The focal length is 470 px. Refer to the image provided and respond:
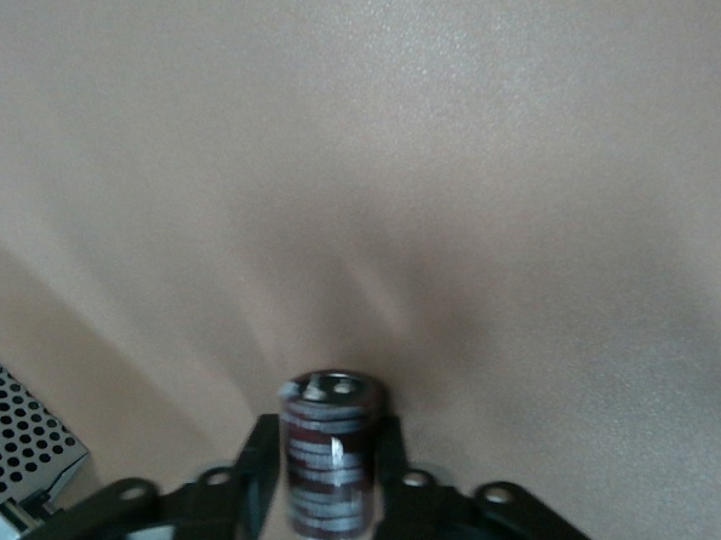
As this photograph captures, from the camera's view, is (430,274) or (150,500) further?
(430,274)

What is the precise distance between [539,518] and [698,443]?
73mm

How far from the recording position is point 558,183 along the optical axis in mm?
133

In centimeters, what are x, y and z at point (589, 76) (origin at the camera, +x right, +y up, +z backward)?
(6.1, 5.2, -12.6)

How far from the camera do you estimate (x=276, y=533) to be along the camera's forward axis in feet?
0.584

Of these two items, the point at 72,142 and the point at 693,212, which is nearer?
the point at 693,212

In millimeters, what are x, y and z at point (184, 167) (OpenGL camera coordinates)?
(-59, 34, -157)

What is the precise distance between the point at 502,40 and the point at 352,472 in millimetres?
129

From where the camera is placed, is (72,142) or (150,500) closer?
(150,500)

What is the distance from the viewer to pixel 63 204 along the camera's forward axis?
0.169 meters

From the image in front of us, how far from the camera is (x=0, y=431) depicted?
0.568ft

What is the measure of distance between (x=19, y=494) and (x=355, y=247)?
5.83 inches

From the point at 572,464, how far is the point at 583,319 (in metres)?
0.048

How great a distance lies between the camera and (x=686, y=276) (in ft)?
0.429

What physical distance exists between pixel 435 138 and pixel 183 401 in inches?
5.13

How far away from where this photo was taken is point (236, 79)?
147 mm

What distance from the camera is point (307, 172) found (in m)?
0.148

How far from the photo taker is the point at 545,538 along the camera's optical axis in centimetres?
9.3

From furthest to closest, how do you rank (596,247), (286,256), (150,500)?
1. (286,256)
2. (596,247)
3. (150,500)

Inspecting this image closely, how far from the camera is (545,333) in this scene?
14.2cm

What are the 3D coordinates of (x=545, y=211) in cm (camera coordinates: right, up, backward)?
(5.3, 1.7, -13.5)

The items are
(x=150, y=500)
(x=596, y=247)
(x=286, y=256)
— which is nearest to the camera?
(x=150, y=500)

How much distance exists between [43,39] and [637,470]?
239 mm
